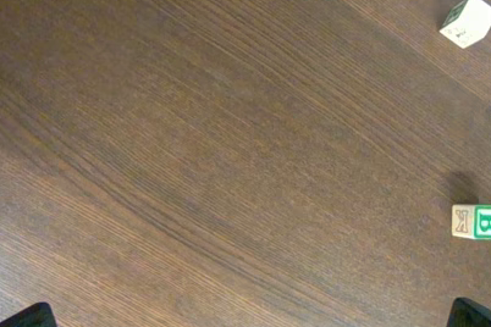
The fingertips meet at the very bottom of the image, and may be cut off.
What side-to-side motion aligns the claw with the block at x=469, y=21 in cm? Leave out the unit. Use signs: + is left.
=> -19.5
remaining fingertip advance to the block at x=469, y=21 in cm? Leave out the unit.
=> 31.4
Give the up/down error between the gripper's forward axis and the block at x=469, y=21, measured in the wrist camera view. Measure in cm. Leave out the unit. Use signs: + is up.
=> 4.7
